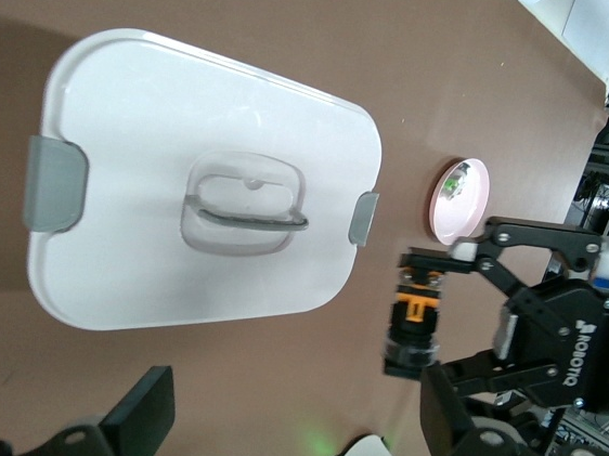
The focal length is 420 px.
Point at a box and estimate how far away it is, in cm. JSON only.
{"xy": [135, 260], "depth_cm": 34.0}
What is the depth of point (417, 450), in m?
1.127
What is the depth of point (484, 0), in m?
0.720
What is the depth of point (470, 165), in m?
0.819
